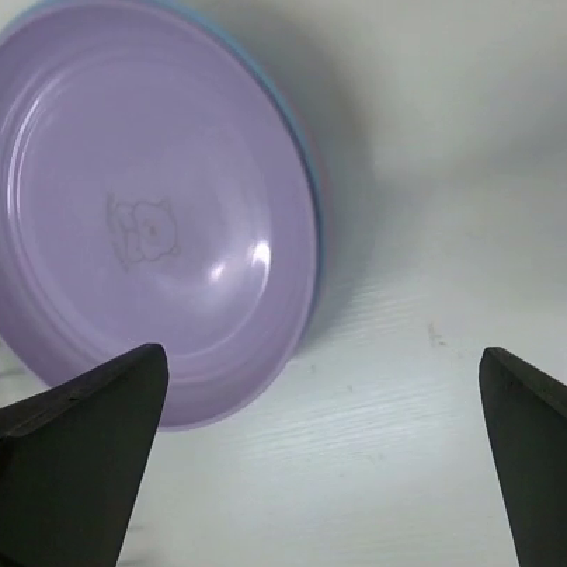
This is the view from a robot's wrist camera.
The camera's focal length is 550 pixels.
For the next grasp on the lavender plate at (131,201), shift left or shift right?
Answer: left
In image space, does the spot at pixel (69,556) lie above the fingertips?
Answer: no
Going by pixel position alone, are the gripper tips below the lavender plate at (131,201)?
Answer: yes
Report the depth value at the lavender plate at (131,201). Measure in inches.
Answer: 10.3 inches
